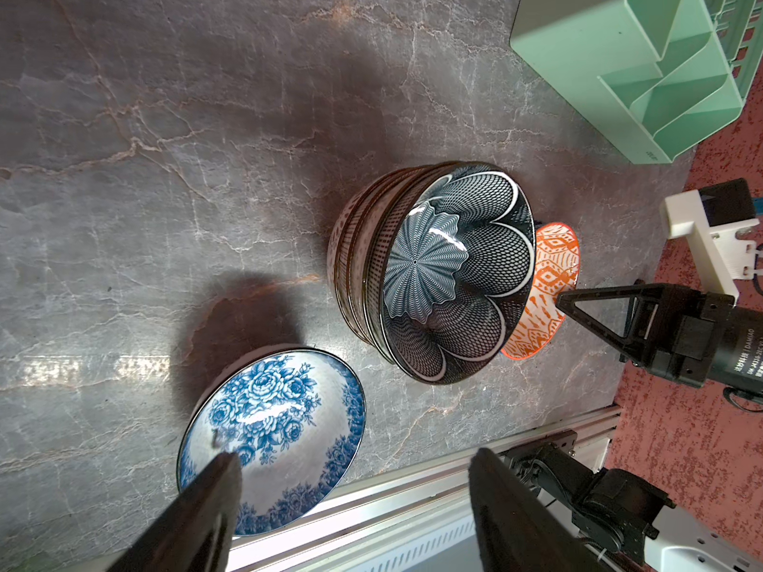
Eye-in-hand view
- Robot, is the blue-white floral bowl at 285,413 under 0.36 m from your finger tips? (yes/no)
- Yes
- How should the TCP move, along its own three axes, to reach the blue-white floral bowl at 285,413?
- Left by 5.1 cm, then down by 10.6 cm, then forward by 11.5 cm
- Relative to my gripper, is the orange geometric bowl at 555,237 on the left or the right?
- Right
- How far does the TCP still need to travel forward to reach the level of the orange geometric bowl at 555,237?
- About 20.7 cm
